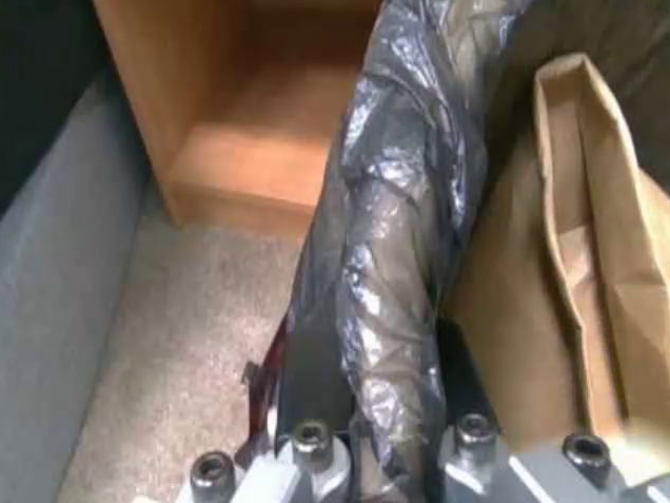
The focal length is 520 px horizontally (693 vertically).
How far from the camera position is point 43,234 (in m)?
0.48

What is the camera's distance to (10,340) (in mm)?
445

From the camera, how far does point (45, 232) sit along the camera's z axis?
48.2 cm

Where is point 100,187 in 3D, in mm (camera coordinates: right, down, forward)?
(-255, -53, 561)

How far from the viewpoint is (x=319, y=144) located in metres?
0.64

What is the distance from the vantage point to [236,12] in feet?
2.40

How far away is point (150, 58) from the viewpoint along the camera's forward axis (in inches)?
22.42

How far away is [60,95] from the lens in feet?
1.60

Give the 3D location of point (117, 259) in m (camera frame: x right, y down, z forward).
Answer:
(-0.258, 0.007, 0.608)

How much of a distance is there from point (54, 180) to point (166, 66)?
0.569 feet

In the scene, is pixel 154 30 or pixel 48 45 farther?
pixel 154 30

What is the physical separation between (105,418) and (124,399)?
2.5 cm

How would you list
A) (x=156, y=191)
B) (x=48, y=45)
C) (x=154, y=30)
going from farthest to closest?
(x=156, y=191), (x=154, y=30), (x=48, y=45)

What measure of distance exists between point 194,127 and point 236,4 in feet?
0.51

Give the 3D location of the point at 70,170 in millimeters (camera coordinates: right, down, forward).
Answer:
(-262, -60, 509)

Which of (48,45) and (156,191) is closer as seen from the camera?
(48,45)

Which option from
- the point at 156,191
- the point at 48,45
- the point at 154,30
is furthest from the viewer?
the point at 156,191

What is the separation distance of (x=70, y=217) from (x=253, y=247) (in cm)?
21.3

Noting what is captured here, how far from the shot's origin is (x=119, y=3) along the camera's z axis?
51.4cm

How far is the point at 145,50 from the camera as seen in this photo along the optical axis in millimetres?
562

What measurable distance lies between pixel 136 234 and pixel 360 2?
396 mm

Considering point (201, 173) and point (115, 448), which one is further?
point (201, 173)

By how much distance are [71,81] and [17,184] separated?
9.4cm
